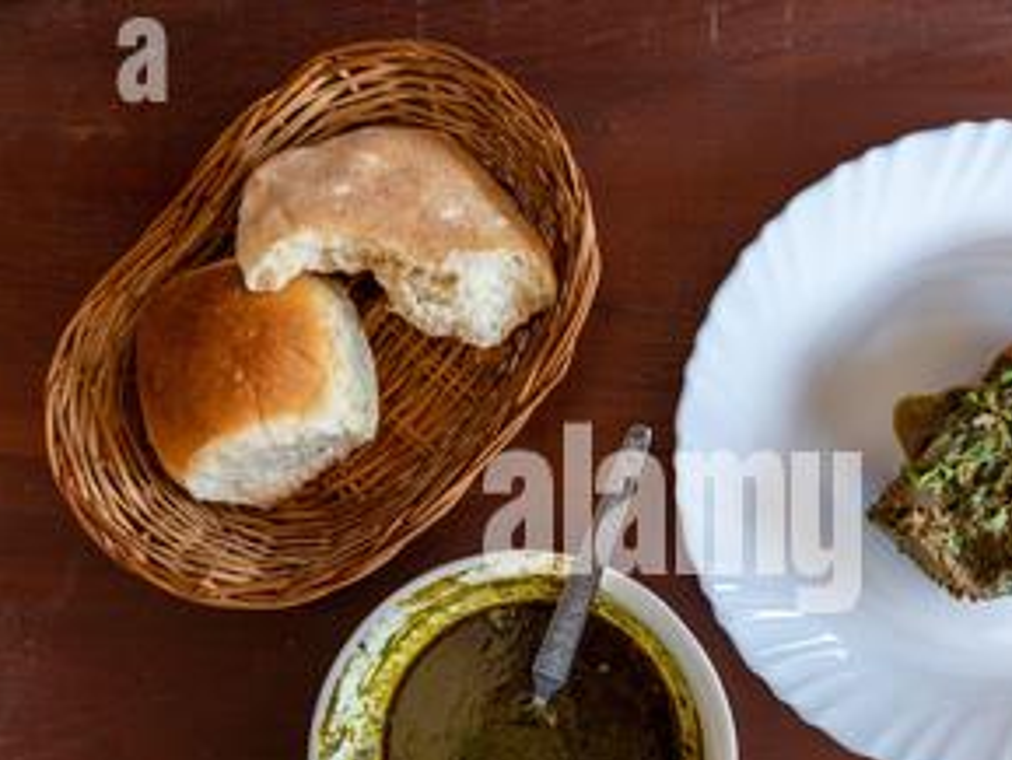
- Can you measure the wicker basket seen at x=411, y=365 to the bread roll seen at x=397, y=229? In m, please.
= 0.063
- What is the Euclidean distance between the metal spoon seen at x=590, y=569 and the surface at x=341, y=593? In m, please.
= 0.113
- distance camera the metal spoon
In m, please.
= 0.861
